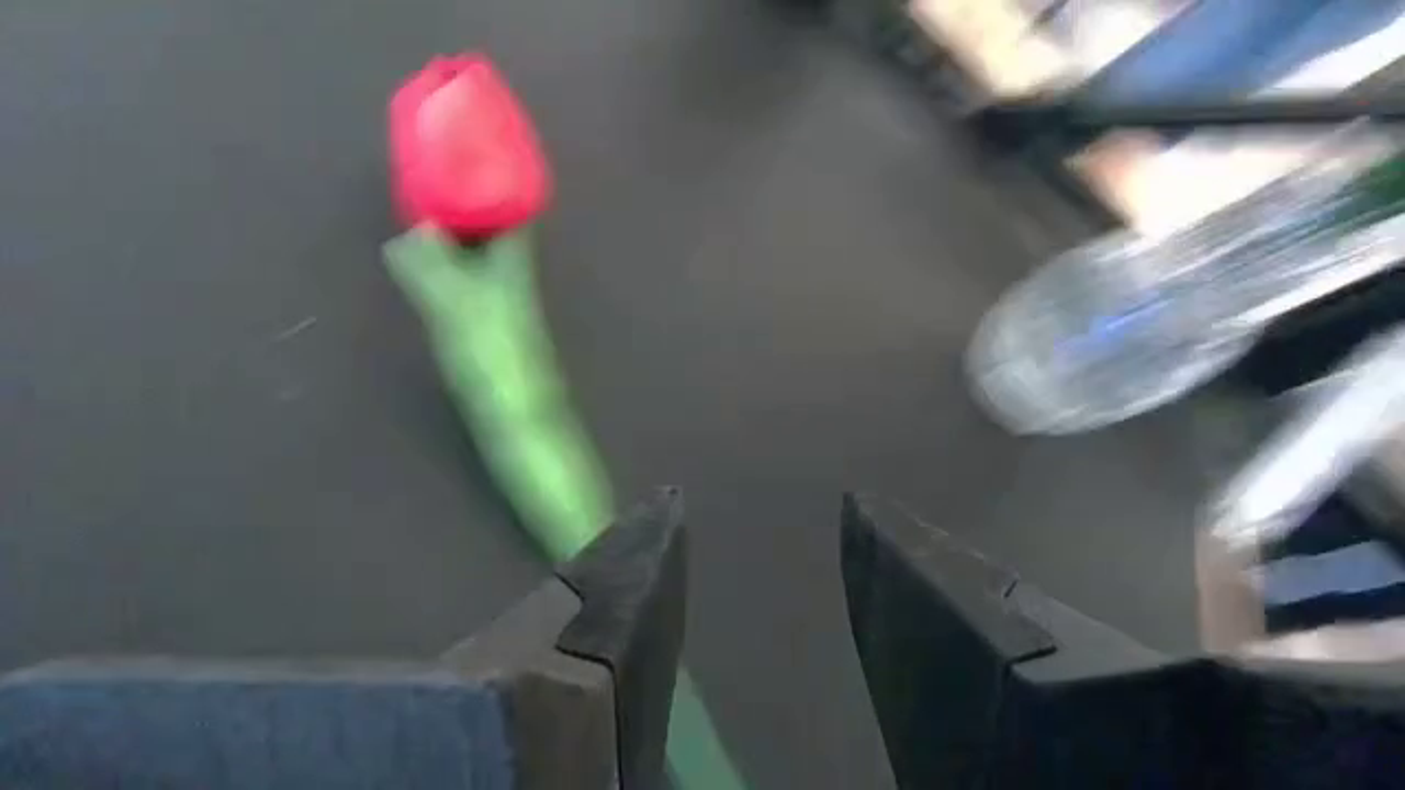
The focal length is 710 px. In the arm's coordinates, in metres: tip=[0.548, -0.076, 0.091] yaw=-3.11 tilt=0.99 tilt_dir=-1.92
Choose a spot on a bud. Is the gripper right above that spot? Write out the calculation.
Bud: at (459, 143)
Spot straight below the gripper: (568, 640)
Offset right in the image ≈ -0.054 m
Offset up in the image ≈ 0.118 m
Image right, in the arm's axes = (cos(yaw), sin(yaw)) = (cos(-3.11), sin(-3.11)) = (-1.000, -0.032)
Image up, in the arm's axes = (-sin(yaw), cos(yaw)) = (0.032, -1.000)
Move = offset right * image right + offset up * image up = -0.054 * (-1.000, -0.032) + 0.118 * (0.032, -1.000) = (0.058, -0.116) m
Target = tip + move = (0.548, -0.076) + (0.058, -0.116) = (0.606, -0.192) m
Length of the move = sqrt(0.058^2 + (-0.116)^2) = 0.130 m
Lined up (within 0.02 m)? 0.130 >= 0.02, so no
